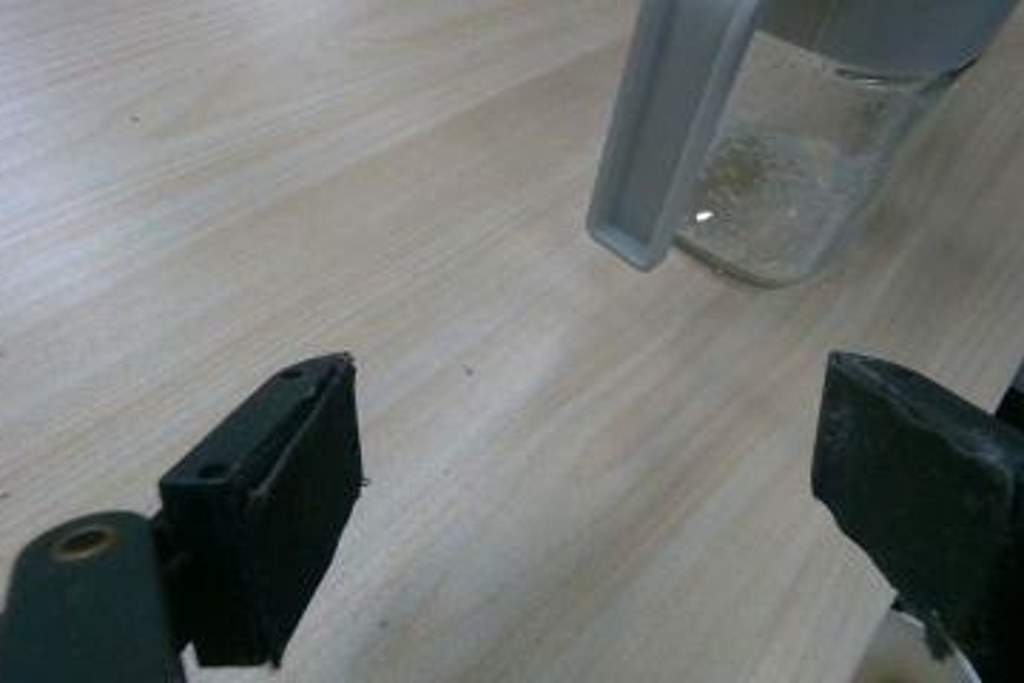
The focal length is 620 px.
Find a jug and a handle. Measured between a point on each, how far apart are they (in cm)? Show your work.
Jug: pixel (752, 149), depth: about 15.3 cm
Handle: pixel (695, 35), depth: about 11.6 cm
Offset across the image: about 2.6 cm
Depth offset = 15.3 - 11.6 = 3.7 cm
Total distance = sqrt(offset across the image^2 + depth offset^2) = sqrt(2.6^2 + 3.7^2) = 4.5 cm
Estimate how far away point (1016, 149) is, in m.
0.25
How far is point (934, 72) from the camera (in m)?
0.13
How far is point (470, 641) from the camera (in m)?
0.12
